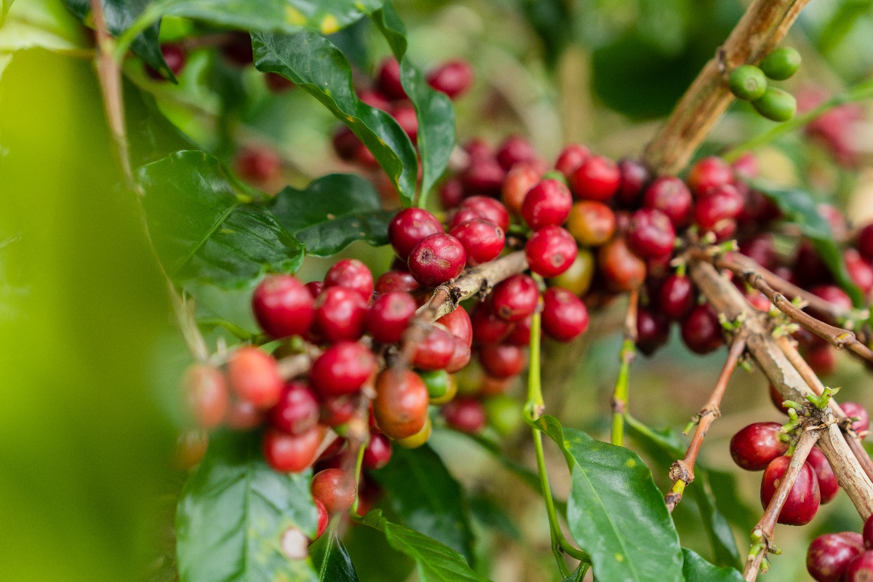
Work out how far the red coffee cherry at (797, 495) is from the camera's viewpoint.
a: 260 mm b: 380 mm c: 178 mm d: 555 mm
c: 178 mm
Depth reading at the green leaf at (340, 100)?
a: 201 mm b: 110 mm
a: 201 mm
I'd like the distance from the camera to the spot at (291, 432).
a: 299 mm b: 585 mm c: 152 mm
c: 152 mm
Tell me the distance from the viewpoint to the spot at (168, 238).
a: 255 mm b: 172 mm
b: 172 mm
Between the red coffee cherry at (797, 495) and the green leaf at (340, 100), what's the distance?
a: 76 mm b: 142 mm
b: 142 mm
What distance is the spot at (193, 262) from the camera at?
a: 111 mm b: 73 mm c: 170 mm d: 48 mm
c: 170 mm
What's the camera's distance to the spot at (356, 384)?
a: 253 mm b: 706 mm c: 422 mm d: 151 mm
d: 151 mm
